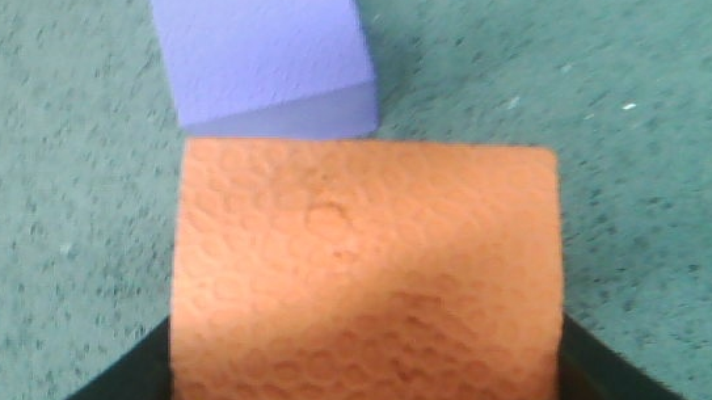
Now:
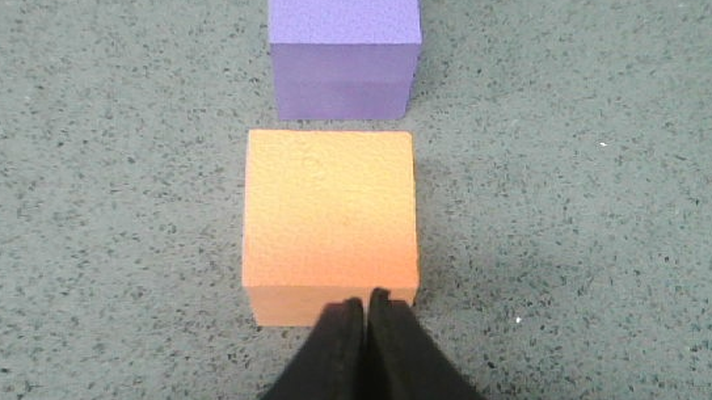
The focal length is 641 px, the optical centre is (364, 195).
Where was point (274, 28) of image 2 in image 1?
[182, 102]
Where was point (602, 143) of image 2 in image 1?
[626, 106]
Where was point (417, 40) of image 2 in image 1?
[367, 75]
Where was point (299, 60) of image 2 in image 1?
[227, 130]
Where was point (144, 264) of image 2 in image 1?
hidden
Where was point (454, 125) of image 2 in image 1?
[441, 124]
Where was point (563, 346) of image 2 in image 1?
hidden
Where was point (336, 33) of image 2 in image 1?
[261, 93]
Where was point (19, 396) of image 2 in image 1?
out of view
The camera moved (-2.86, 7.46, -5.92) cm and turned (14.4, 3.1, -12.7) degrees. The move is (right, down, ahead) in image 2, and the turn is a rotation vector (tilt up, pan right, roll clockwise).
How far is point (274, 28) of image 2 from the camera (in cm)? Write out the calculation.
Match in image 1: (182, 102)
Lens distortion: small
Corrected for the turn = (182, 102) rotated by (-14.4, -3.1, 12.7) degrees = (154, 221)
Shift in y = 221 − 28 = 193 px
Pixels from centre = 221 − 195 = 26 px
Depth = (focal length × move down − pixels from centre × move ahead) / shift = (641 × 7.46 − 26 × (-5.92)) / 193 = (4781.86 − (-153.92)) / 193 = 4935.78 / 193 = 25.6 cm
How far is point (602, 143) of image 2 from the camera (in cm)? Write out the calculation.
Match in image 1: (626, 106)
Lens distortion: small
Corrected for the turn = (626, 106) rotated by (-14.4, -3.1, 12.7) degrees = (583, 322)
Shift in y = 322 − 143 = 179 px
Pixels from centre = 322 − 195 = 127 px
Depth = (focal length × move down − pixels from centre × move ahead) / shift = (641 × 7.46 − 127 × (-5.92)) / 179 = (4781.86 − (-751.84)) / 179 = 5533.7 / 179 = 30.9 cm
